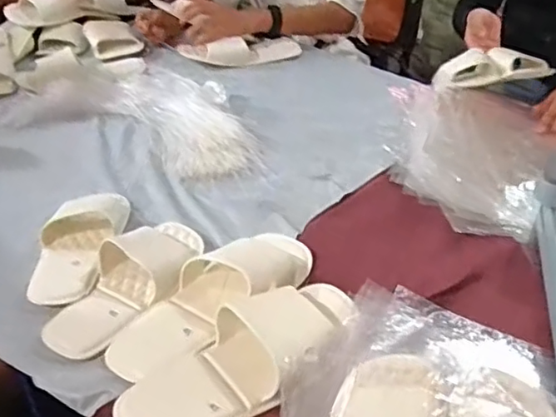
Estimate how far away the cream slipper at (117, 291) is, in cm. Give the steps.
Edge pixels: (172, 222), (71, 359)
Real span across the line of sight ≈ 21.0 cm
Span in the image = sqrt((172 - 71)^2 + (359 - 222)^2) = 170 px
Focal length ≈ 590 px
Depth = focal length * real span / span in the image = 590 * 21.0 / 170 = 72.9 cm
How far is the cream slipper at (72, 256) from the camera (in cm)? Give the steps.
Edge pixels: (102, 193), (41, 305)
Real span across the line of sight ≈ 17.0 cm
Span in the image = sqrt((102 - 41)^2 + (305 - 193)^2) = 128 px
Depth = focal length * real span / span in the image = 590 * 17.0 / 128 = 78.4 cm
